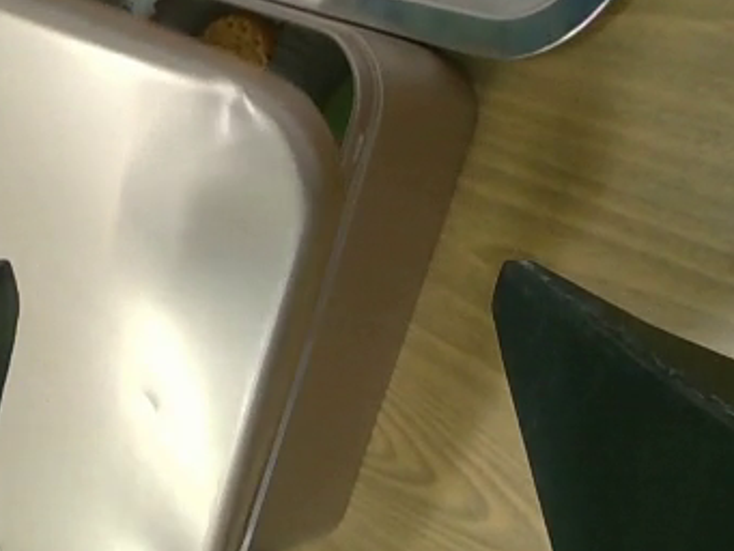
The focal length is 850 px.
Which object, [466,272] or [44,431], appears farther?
[466,272]

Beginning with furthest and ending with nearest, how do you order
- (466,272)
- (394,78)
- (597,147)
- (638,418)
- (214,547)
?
(466,272), (597,147), (394,78), (214,547), (638,418)

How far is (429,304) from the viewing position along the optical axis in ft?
0.908

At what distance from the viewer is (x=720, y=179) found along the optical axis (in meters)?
0.229

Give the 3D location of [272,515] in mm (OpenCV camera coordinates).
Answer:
(-28, 69, 248)

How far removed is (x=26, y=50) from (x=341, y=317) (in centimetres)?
11.2

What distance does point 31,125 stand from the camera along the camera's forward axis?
7.21 inches

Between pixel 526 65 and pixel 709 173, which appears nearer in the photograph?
pixel 709 173

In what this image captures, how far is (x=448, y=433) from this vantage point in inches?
10.69

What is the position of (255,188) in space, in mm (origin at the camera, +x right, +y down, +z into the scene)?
(-23, -18, 171)

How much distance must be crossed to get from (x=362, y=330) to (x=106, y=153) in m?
0.103

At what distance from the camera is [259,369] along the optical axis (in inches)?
7.31

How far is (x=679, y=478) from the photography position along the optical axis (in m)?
0.094

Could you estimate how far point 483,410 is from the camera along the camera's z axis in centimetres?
26.5

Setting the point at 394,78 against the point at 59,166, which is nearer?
the point at 59,166

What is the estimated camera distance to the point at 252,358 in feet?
0.606

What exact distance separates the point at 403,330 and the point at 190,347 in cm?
10.3

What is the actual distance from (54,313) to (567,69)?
0.160 m

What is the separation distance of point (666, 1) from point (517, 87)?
4.7 centimetres

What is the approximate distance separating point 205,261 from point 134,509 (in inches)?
2.85

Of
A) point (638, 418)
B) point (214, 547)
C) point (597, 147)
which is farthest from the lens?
point (597, 147)

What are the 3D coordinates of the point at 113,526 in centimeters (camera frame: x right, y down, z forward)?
(-6.5, 6.4, 21.4)

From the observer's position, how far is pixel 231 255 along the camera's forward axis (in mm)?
178
